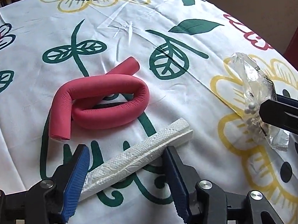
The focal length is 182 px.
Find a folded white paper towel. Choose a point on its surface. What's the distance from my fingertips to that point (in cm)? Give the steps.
Where the fingertips would meet: at (124, 149), depth ≈ 13.1 cm
Folded white paper towel: at (142, 155), depth ≈ 11.2 cm
Forward = object depth − fingertip depth = 11.2 − 13.1 = -1.9 cm
Right of the fingertips ≈ 1.1 cm
Down from the fingertips ≈ 0.0 cm
Straight-line distance = √(forward² + right² + down²) = √((-1.9)² + 1.1² + 0.0²) = 2.2 cm
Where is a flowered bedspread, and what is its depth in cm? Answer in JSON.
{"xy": [22, 85], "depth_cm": 15.5}
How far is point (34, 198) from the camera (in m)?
0.06
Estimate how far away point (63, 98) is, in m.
0.12
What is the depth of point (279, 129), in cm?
10.6
